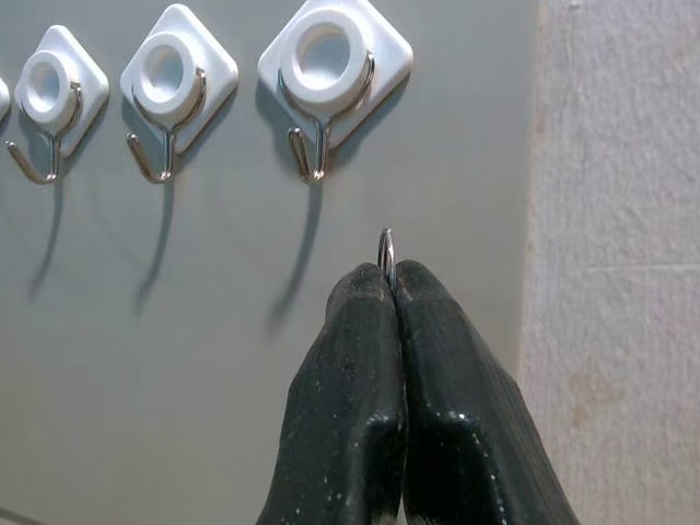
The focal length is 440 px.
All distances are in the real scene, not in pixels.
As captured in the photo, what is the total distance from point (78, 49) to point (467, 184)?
0.520ft

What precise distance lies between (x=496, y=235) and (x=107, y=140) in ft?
0.494

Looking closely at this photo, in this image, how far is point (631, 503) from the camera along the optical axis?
0.127 metres

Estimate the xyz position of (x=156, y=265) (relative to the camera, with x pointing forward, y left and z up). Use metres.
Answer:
(0.172, 0.074, -0.003)

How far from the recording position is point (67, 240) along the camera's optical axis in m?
0.188

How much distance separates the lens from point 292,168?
0.147m

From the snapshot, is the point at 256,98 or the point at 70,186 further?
the point at 70,186

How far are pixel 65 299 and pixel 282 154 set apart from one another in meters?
0.121

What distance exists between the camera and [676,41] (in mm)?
114

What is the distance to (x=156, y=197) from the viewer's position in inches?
6.65

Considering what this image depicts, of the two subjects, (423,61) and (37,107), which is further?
(37,107)

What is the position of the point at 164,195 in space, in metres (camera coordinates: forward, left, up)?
(0.168, 0.069, 0.023)

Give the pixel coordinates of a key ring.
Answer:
(385, 248)

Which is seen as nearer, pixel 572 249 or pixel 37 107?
pixel 572 249

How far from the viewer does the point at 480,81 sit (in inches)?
4.93

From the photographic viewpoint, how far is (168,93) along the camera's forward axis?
0.533 ft

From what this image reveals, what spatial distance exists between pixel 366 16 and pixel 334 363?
107mm

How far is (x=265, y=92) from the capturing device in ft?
0.488
